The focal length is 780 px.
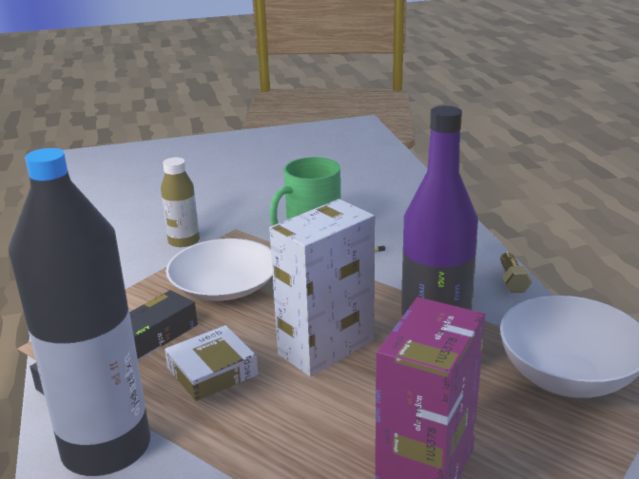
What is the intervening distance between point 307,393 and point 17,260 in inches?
13.45

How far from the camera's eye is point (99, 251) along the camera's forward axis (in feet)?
2.161

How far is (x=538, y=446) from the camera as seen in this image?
0.766 metres

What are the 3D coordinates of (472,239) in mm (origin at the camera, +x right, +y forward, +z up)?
(154, 782, 0)

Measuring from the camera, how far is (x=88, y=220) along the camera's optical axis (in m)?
0.658

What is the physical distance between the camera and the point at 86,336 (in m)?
0.679

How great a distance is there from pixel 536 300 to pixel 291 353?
0.953ft

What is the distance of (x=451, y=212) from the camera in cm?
76.3

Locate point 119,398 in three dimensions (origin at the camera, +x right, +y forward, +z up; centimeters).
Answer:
(-18.4, 72.5, -14.6)

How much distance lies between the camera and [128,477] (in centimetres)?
75.0

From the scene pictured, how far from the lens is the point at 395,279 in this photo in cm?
105.0

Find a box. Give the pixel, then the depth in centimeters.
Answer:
[211, 362], 85.5 centimeters

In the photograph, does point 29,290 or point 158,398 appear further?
point 158,398

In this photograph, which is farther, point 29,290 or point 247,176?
point 247,176

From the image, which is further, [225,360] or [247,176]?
[247,176]

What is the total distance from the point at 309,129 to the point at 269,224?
1.355 feet

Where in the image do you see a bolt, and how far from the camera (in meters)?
[514, 274], 0.997 meters

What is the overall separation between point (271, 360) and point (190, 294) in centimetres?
15.2

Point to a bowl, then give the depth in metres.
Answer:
(221, 269), 1.079 metres

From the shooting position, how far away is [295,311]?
33.42 inches
